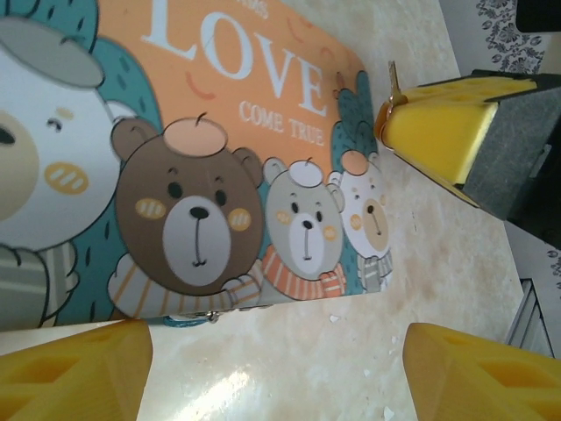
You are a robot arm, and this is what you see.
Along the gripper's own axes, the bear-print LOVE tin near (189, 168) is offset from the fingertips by 2.6 cm to the left, 3.9 cm up and 2.9 cm forward.
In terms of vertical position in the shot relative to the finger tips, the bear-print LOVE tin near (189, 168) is further up.
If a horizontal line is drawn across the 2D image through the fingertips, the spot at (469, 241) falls above it.
